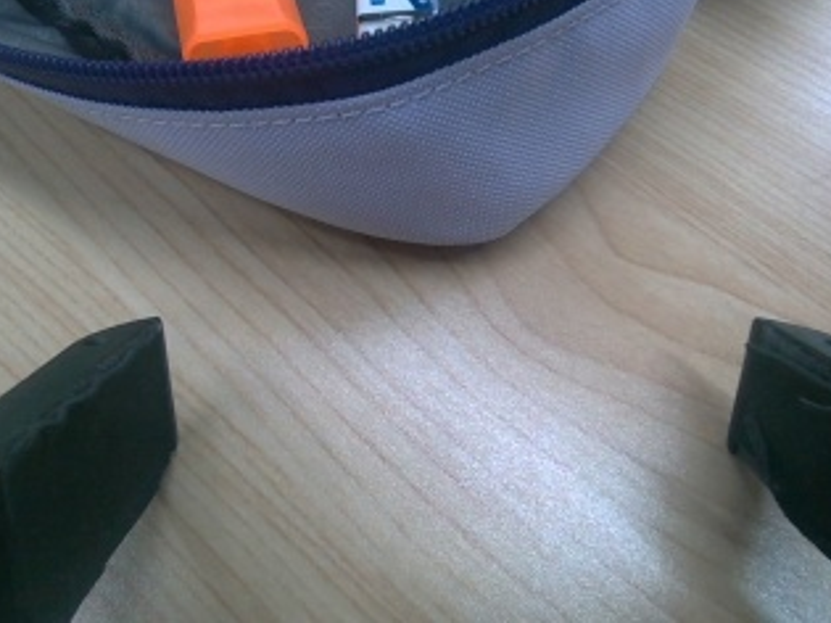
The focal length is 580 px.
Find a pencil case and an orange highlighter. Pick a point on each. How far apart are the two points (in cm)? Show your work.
Pencil case: at (410, 130), depth ≈ 7.6 cm
Orange highlighter: at (230, 22), depth ≈ 10.6 cm
Offset in the image plane ≈ 4.4 cm
Depth offset = 10.6 - 7.6 = 3.0 cm
Distance = √(offset in the image plane² + depth offset²) = √(4.4² + 3.0²) = 5.3 cm
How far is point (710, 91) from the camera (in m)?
0.13
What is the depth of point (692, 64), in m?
0.14
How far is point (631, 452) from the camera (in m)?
0.10
